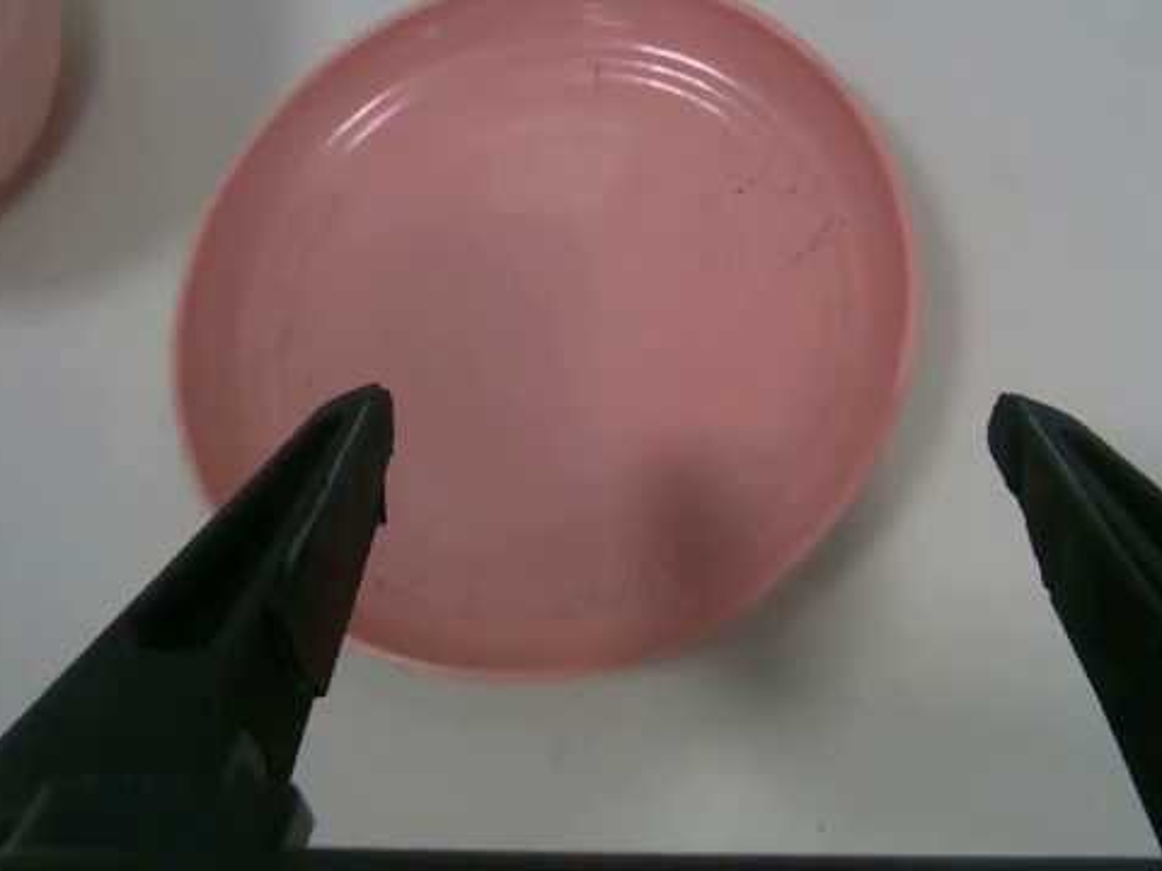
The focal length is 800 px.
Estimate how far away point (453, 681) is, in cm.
19.4
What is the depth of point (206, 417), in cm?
20.5
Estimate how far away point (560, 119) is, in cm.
23.2
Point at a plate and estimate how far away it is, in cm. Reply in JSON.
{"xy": [550, 327], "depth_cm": 22.1}
